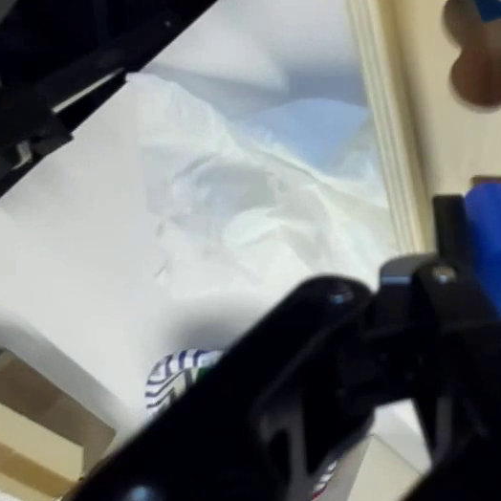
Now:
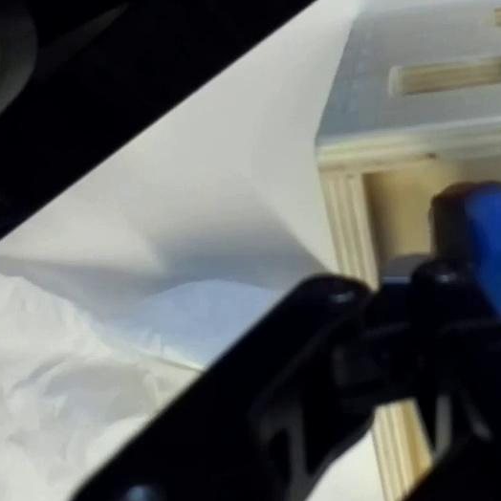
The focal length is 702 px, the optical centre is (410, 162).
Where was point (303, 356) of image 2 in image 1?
on the gripper
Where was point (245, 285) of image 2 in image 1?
[348, 104]
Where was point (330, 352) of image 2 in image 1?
on the gripper
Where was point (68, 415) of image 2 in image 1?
[212, 203]
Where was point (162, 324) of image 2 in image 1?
[276, 130]
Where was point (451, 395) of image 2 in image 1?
on the gripper
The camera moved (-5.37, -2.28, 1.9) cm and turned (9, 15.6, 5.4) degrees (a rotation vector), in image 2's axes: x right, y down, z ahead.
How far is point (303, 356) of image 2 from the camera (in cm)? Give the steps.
Match in image 1: it moves with the camera, so can't triangulate
Depth: about 10.2 cm
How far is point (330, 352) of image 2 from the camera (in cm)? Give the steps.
Match in image 1: it moves with the camera, so can't triangulate
Depth: about 10.6 cm
